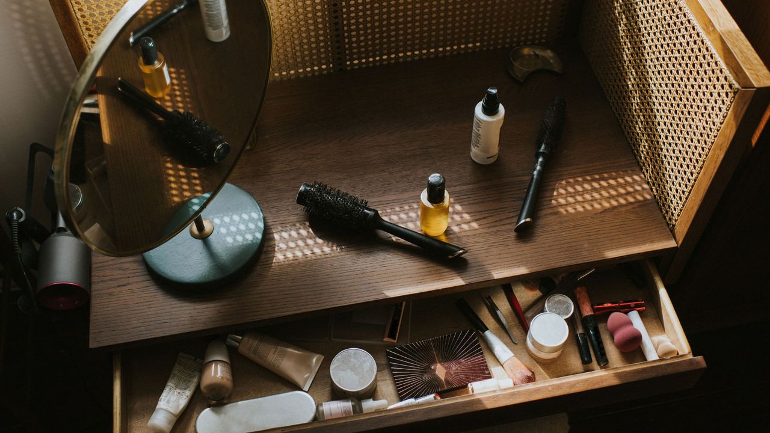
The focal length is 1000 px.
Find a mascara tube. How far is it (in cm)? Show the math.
Pixel: (591, 326)
Edge pixels: (579, 285), (604, 365)
Apparent span = √((604 − 579)² + (365 − 285)²) = 84 px
Actual span ≈ 11.4 cm
Depth = focal length × actual span / apparent span = 1000 × 11.4 / 84 = 135.7 cm
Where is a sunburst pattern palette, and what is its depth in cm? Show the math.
Pixel: (437, 364)
Edge pixels: (393, 373), (483, 354)
Apparent span = √((483 − 393)² + (373 − 354)²) = 92 px
Actual span ≈ 12.6 cm
Depth = focal length × actual span / apparent span = 1000 × 12.6 / 92 = 137.0 cm
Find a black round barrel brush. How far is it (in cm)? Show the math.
Pixel: (363, 217)
Edge pixels: (298, 192), (461, 254)
Apparent span = √((461 − 298)² + (254 − 192)²) = 174 px
Actual span ≈ 23.4 cm
Depth = focal length × actual span / apparent span = 1000 × 23.4 / 174 = 134.5 cm
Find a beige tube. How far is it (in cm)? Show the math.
Pixel: (279, 358)
Edge pixels: (228, 335), (315, 373)
Apparent span = √((315 − 228)² + (373 − 335)²) = 95 px
Actual span ≈ 12.8 cm
Depth = focal length × actual span / apparent span = 1000 × 12.8 / 95 = 134.7 cm
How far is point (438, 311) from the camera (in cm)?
141.4
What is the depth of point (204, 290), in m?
1.309
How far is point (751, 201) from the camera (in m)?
1.371
